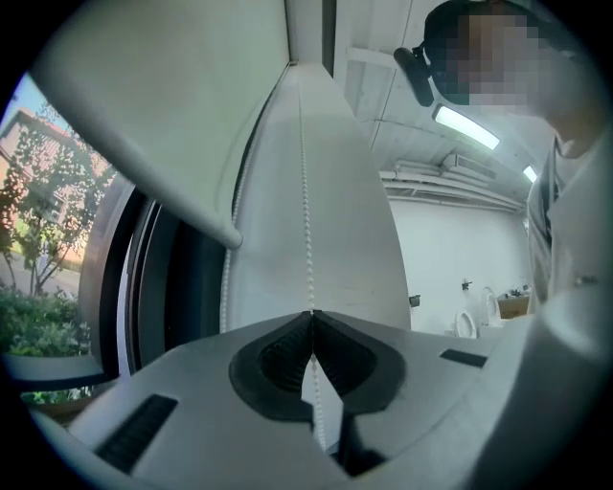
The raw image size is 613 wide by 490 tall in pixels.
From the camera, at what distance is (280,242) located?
17.3cm

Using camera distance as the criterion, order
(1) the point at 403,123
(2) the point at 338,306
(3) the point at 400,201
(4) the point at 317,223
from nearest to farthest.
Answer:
(2) the point at 338,306 < (4) the point at 317,223 < (1) the point at 403,123 < (3) the point at 400,201

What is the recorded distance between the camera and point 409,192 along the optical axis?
1833mm

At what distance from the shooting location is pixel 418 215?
73.06 inches

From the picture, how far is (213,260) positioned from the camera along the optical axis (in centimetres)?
14.6

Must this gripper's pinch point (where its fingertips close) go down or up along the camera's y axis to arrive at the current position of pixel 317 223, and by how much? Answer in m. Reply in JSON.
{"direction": "up", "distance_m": 0.078}

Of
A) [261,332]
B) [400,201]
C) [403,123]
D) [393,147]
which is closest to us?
[261,332]

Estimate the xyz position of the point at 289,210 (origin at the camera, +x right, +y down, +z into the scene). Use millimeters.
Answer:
(-24, -44, 186)

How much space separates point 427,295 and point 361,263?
2069mm

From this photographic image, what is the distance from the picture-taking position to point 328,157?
215 millimetres

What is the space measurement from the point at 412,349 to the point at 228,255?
194 mm

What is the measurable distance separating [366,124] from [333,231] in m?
1.754

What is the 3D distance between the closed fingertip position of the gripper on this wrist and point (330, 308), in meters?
0.044

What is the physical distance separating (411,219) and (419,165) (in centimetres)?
79.0

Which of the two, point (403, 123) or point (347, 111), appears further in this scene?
point (403, 123)

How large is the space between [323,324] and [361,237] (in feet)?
0.376

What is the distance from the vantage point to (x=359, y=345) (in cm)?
6.2

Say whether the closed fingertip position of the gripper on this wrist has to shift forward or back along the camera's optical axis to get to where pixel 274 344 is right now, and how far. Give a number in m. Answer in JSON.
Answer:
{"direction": "back", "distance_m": 0.046}

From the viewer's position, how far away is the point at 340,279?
156 millimetres

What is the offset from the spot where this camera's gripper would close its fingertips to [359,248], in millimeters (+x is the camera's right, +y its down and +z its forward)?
(53, -48, 56)

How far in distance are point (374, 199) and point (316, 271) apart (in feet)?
0.414

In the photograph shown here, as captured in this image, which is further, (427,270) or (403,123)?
(427,270)

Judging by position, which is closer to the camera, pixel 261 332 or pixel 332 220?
pixel 261 332

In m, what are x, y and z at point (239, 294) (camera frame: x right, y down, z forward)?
(-0.080, 0.060, 0.156)

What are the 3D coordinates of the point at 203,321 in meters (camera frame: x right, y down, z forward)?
(-0.109, 0.081, 0.121)

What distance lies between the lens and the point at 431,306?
4.662ft

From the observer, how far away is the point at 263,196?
19.7 cm
